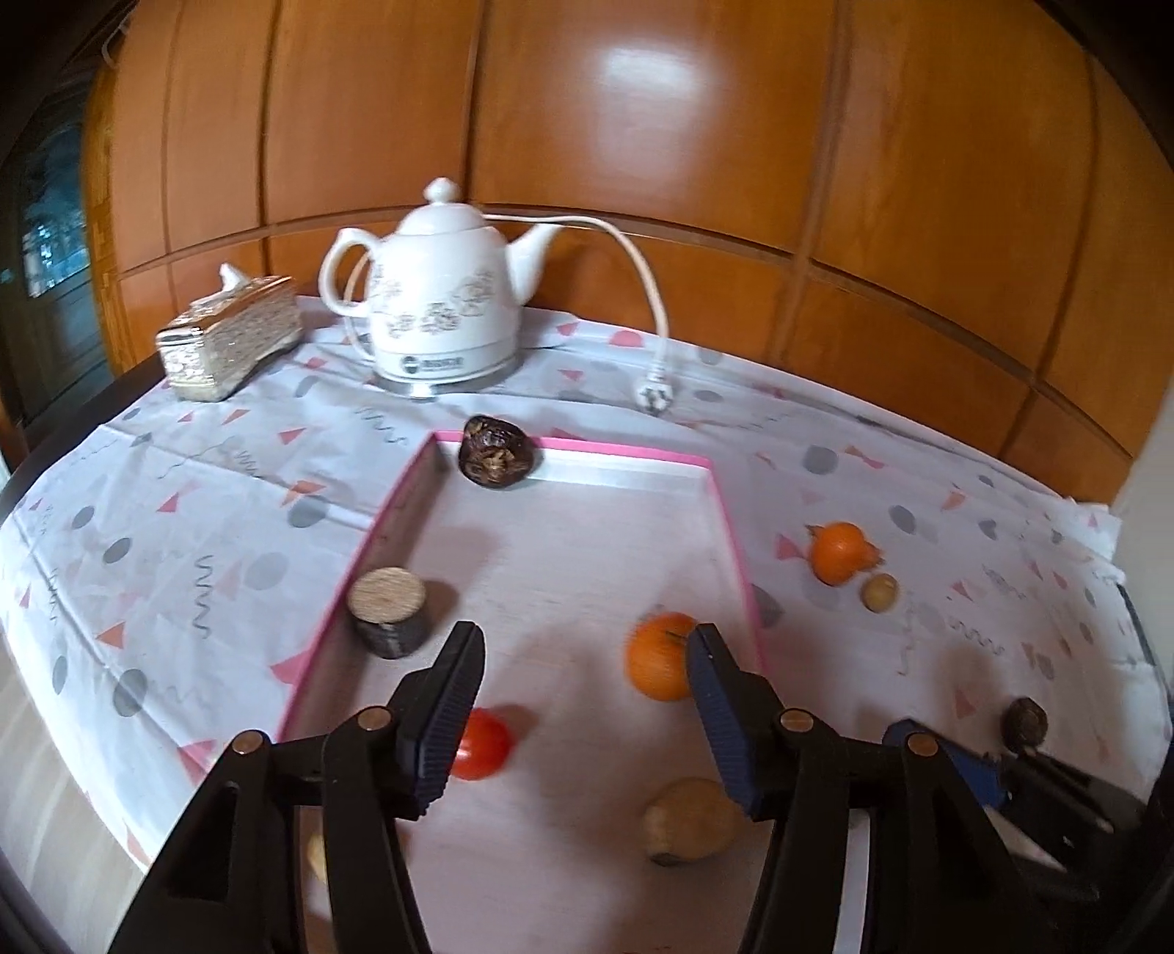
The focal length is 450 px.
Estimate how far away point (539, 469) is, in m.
0.294
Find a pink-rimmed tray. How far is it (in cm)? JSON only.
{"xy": [717, 516], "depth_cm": 25.3}
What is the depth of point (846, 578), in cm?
24.8
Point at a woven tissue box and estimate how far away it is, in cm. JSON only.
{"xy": [231, 338], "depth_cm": 35.5}
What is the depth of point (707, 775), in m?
0.160
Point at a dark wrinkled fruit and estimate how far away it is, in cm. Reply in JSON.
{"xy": [495, 450], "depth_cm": 27.1}
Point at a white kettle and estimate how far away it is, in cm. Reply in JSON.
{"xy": [439, 293], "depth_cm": 32.5}
